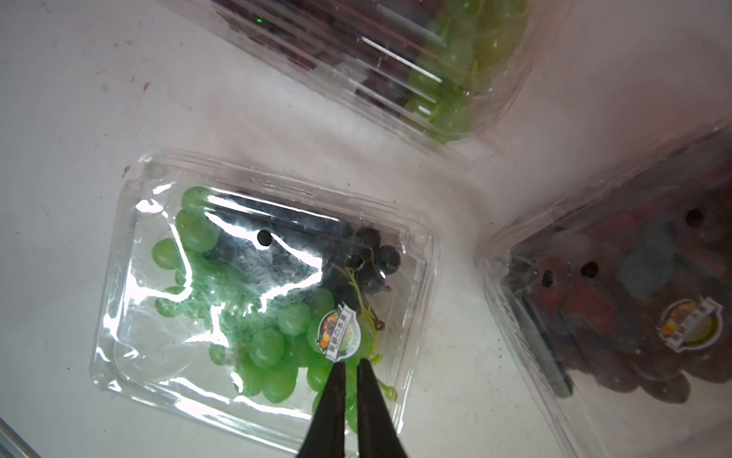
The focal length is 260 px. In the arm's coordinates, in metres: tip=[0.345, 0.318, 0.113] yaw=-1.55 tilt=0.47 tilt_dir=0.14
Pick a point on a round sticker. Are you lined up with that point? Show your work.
Round sticker: at (337, 332)
Where the gripper would land: (359, 332)
Error right in the image ≈ -0.012 m
Error up in the image ≈ 0.000 m
Image right, in the arm's axes = (cos(yaw), sin(yaw)) = (cos(-1.55), sin(-1.55)) = (0.021, -1.000)
Image up, in the arm's axes = (-sin(yaw), cos(yaw)) = (1.000, 0.021)
Move = error right · image right + error up · image up = -0.012 · (0.021, -1.000) + 0.000 · (1.000, 0.021) = (0.000, 0.012) m
Target = tip + move = (0.345, 0.318) + (0.000, 0.012) = (0.345, 0.330) m
Length of the move = √(0.000² + 0.012²) = 0.012 m
Lined up (within 0.02 m)? 0.012 < 0.02, so yes
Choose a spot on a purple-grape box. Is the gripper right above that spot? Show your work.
Purple-grape box: at (633, 297)
Where the gripper would land: (359, 332)
Error right in the image ≈ 0.127 m
Error up in the image ≈ 0.023 m
Image right, in the arm's axes = (cos(yaw), sin(yaw)) = (cos(-1.55), sin(-1.55)) = (0.021, -1.000)
Image up, in the arm's axes = (-sin(yaw), cos(yaw)) = (1.000, 0.021)
Move = error right · image right + error up · image up = 0.127 · (0.021, -1.000) + 0.023 · (1.000, 0.021) = (0.026, -0.127) m
Target = tip + move = (0.345, 0.318) + (0.026, -0.127) = (0.371, 0.191) m
Length of the move = √(0.026² + (-0.127)²) = 0.130 m
Lined up (within 0.02 m)? 0.130 ≥ 0.02, so no
